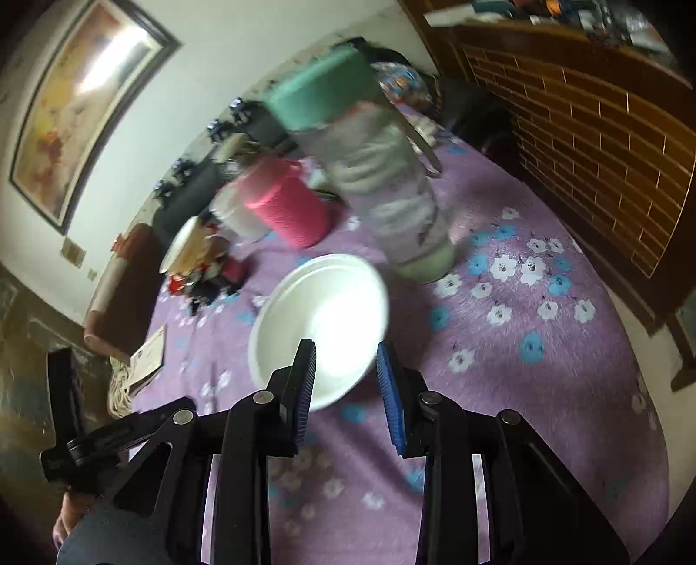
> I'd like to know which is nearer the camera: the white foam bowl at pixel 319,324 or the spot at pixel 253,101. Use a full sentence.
Comparing the white foam bowl at pixel 319,324 with the spot at pixel 253,101, the nearer to the camera is the white foam bowl at pixel 319,324.
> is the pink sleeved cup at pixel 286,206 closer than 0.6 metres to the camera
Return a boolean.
True
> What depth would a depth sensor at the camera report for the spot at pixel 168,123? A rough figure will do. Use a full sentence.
The spot at pixel 168,123 is at a depth of 1.14 metres.
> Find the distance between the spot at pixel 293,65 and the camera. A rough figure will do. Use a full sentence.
From the viewpoint of this photo, the spot at pixel 293,65 is 1.08 metres away.
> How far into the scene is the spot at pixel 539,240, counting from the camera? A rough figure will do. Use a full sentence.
The spot at pixel 539,240 appears at a camera distance of 0.19 metres.
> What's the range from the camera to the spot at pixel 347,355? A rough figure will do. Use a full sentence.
The range from the camera to the spot at pixel 347,355 is 0.24 metres.
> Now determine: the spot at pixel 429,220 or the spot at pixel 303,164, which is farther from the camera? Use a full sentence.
As for the spot at pixel 429,220 and the spot at pixel 303,164, the farther away is the spot at pixel 303,164.
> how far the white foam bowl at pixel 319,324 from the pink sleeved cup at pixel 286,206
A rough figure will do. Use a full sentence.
Between the white foam bowl at pixel 319,324 and the pink sleeved cup at pixel 286,206, the distance is 0.15 metres.
